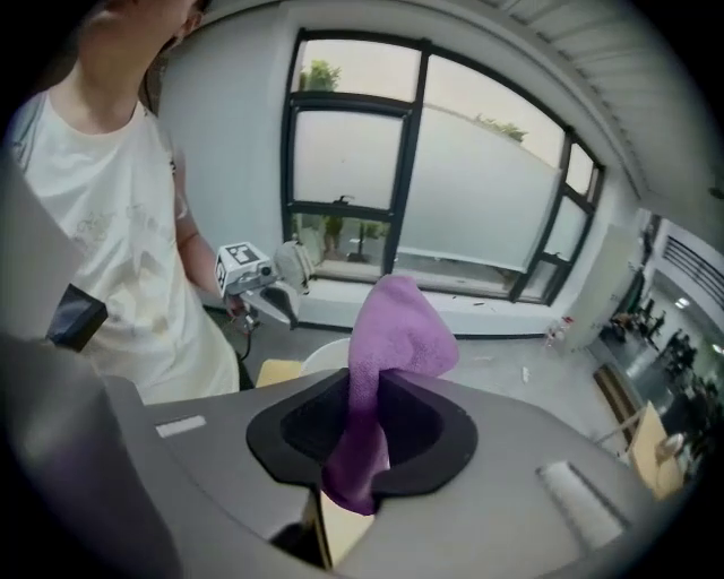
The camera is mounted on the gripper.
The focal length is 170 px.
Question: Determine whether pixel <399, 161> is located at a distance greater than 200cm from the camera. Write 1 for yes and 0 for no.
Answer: 0

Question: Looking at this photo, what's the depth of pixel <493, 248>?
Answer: 146.0cm

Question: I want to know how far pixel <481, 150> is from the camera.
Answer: 100.3cm

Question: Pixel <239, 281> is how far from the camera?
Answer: 24.3cm

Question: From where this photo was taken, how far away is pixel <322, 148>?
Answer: 104.0cm

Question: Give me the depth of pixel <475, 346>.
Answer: 160.6cm

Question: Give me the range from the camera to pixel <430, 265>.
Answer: 160.9cm

